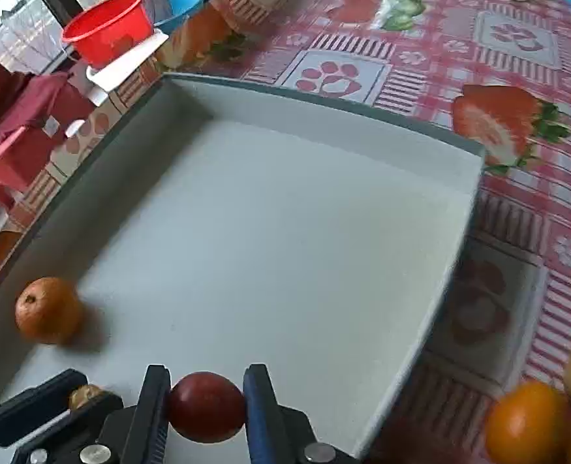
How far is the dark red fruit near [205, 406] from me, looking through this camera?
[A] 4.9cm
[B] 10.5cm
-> [B] 10.5cm
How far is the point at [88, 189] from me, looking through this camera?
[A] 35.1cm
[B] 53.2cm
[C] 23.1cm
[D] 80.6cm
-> [C] 23.1cm
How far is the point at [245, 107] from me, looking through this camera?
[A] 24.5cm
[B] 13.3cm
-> [A] 24.5cm
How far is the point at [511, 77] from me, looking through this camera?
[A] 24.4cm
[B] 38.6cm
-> [A] 24.4cm
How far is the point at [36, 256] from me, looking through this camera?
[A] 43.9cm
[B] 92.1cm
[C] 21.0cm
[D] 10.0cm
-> [C] 21.0cm
